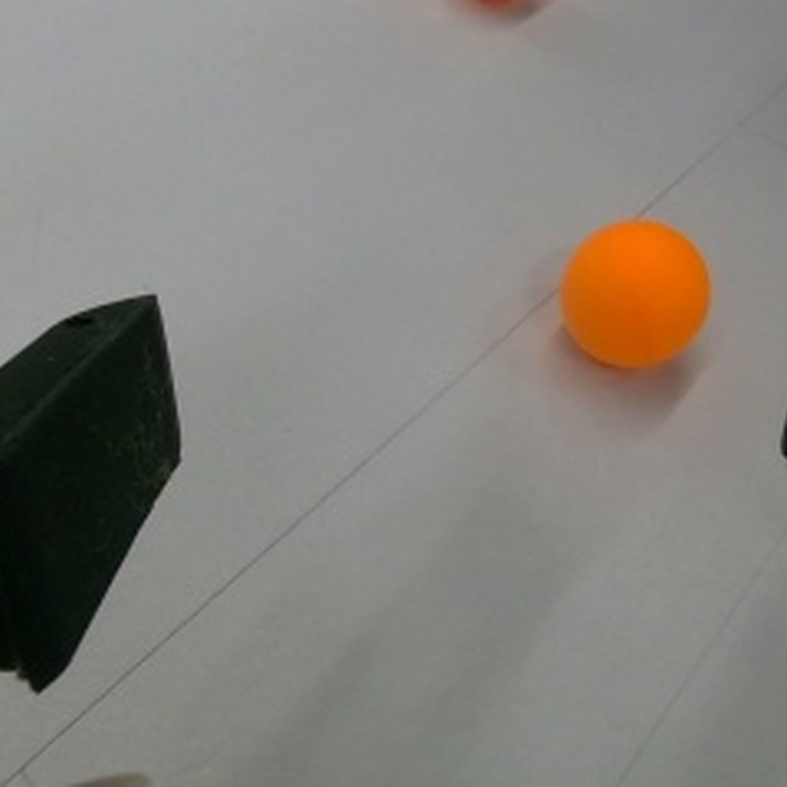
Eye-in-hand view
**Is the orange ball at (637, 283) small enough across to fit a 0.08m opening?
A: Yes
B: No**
A

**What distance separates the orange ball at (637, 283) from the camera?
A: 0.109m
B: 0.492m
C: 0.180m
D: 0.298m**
C

